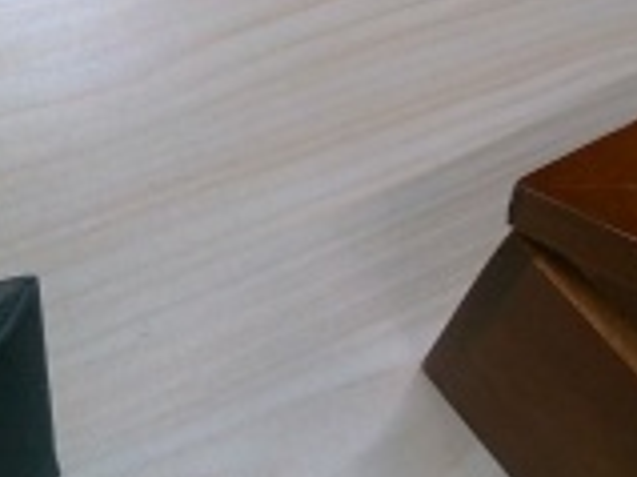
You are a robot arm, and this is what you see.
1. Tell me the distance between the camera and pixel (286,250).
From the lens, pixel (286,250) is about 21.0 cm away.
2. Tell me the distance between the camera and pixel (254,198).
From the lens, pixel (254,198) is about 21.8 cm away.
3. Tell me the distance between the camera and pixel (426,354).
From the lens, pixel (426,354) is about 20.2 cm away.
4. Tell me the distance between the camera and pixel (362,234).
From the lens, pixel (362,234) is about 21.9 cm away.
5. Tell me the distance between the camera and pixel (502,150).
From the lens, pixel (502,150) is about 24.9 cm away.
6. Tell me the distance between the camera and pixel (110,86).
From the lens, pixel (110,86) is about 22.9 cm away.
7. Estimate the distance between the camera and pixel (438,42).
The photo places pixel (438,42) at a depth of 27.1 cm.
